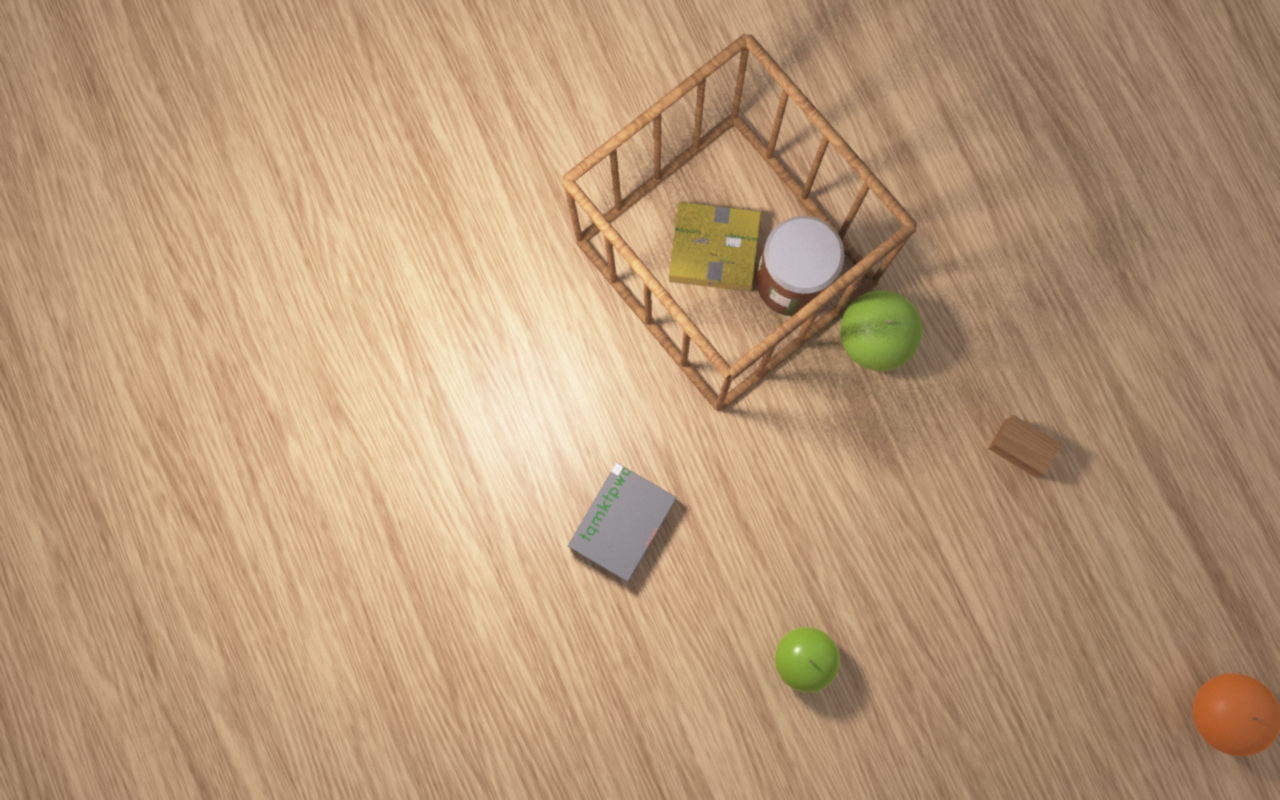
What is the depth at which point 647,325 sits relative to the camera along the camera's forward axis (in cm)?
127.9

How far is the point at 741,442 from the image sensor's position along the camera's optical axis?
127.2 centimetres

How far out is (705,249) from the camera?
1.273 m

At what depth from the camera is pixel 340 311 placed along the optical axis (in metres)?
1.297

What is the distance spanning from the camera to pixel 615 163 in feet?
3.782

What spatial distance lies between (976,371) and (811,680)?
0.349 metres

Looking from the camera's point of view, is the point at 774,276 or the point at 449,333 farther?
the point at 449,333

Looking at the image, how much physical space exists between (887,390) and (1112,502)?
243 mm

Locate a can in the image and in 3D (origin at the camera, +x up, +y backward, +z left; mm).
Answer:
(798,263), at (126, -1185, -146)

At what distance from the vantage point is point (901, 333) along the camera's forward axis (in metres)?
1.215

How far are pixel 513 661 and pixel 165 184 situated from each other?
0.602 metres

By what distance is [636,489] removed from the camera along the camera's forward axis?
48.74 inches

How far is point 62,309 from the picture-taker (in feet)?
4.271

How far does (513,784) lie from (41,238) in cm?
72.7

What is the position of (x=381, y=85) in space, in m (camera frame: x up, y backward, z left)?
(0.325, -1.331, 0.267)

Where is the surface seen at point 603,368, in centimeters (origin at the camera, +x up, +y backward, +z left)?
(3.1, -128.5, 3.6)

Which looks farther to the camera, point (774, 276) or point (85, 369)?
point (85, 369)
